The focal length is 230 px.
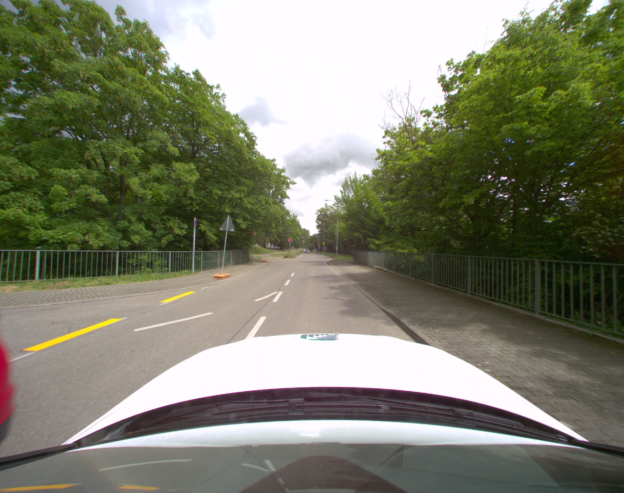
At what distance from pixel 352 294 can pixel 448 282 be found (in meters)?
3.23

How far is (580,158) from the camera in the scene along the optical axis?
5199 millimetres

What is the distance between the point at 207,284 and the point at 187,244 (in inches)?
396

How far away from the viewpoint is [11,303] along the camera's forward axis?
1.47 meters

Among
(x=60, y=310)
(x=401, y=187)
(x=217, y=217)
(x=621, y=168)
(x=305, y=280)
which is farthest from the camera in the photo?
(x=217, y=217)

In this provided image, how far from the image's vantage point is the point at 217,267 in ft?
49.3

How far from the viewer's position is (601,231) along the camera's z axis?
4.48 m

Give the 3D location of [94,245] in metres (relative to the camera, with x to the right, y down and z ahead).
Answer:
(-8.94, 0.02, 9.43)

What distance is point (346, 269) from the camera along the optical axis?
1566cm

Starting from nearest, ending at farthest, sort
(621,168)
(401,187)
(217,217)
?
(621,168), (401,187), (217,217)

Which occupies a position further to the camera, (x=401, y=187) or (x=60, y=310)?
(x=401, y=187)

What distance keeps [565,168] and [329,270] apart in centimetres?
1170

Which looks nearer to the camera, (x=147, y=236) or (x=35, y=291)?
(x=35, y=291)

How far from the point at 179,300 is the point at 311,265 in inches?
511

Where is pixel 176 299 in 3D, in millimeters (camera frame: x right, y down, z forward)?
(-4023, 1546, 6716)

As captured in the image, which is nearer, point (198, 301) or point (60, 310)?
point (60, 310)

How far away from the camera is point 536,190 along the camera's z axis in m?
5.91

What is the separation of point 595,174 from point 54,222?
647 inches

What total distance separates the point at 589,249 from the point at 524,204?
1590mm

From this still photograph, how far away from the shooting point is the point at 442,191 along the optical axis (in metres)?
6.78

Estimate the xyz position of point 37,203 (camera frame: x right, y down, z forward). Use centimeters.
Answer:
(-1013, -150, 847)

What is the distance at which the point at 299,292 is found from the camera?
8016 millimetres

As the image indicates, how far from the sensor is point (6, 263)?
1.55 m
